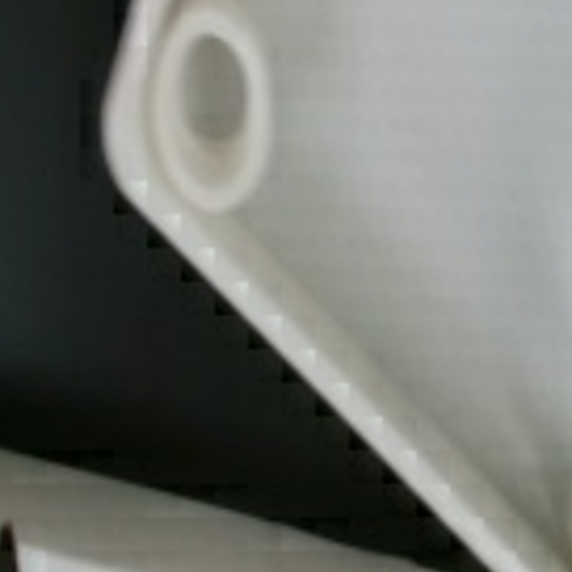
Query: What's the distance to the tabletop seen at (x=452, y=157) from the camera position?
Result: 22.1 cm
Query: What's the distance to pixel (x=283, y=380) from the camera position?
Result: 23.8 cm
Query: What's the distance to pixel (x=292, y=342) from the camera position?
Result: 20.1 cm
